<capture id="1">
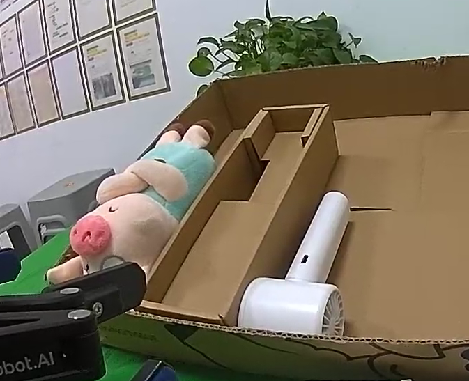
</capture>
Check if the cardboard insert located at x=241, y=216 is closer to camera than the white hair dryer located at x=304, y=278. no
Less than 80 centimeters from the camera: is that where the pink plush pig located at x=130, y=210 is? yes
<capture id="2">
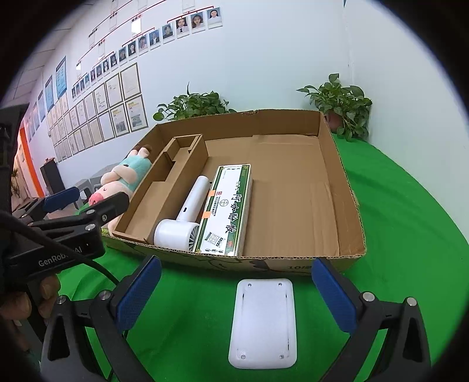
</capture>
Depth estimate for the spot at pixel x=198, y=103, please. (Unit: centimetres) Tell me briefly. 102.1 centimeters from the camera.
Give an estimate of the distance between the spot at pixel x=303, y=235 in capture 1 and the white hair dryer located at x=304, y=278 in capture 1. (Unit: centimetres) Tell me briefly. Looks like 7.9 centimeters.
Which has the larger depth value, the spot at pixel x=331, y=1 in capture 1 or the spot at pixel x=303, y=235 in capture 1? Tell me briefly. Probably the spot at pixel x=331, y=1 in capture 1.
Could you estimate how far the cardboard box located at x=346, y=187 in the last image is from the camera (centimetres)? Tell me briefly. Depth: 23.0 centimeters.
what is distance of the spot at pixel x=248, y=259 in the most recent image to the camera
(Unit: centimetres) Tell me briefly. About 18.9 centimeters from the camera.
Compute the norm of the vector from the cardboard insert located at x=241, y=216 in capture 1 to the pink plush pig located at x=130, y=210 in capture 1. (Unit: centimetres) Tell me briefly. Around 9.8 centimeters, point to point.
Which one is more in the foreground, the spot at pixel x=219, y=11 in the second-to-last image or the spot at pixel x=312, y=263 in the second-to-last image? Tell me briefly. The spot at pixel x=312, y=263 in the second-to-last image is in front.
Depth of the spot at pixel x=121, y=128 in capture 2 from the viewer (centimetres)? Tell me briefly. That's 144.3 centimeters.
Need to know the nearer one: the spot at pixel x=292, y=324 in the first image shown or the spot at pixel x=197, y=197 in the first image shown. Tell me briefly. Closer: the spot at pixel x=292, y=324 in the first image shown
